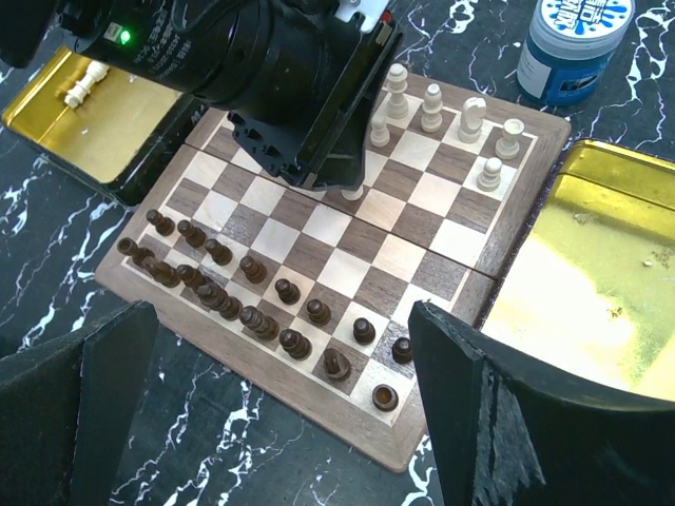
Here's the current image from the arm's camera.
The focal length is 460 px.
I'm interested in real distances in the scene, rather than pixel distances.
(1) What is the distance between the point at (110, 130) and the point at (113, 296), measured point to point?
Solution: 18.2 cm
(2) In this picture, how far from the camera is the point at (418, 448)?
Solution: 31.1 cm
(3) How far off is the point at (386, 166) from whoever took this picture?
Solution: 36.8 cm
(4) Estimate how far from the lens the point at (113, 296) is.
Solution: 38.7 cm
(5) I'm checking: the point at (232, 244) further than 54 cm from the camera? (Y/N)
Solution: N
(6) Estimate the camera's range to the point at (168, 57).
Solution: 17.2 cm
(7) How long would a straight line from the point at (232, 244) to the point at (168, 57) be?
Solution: 20.1 cm
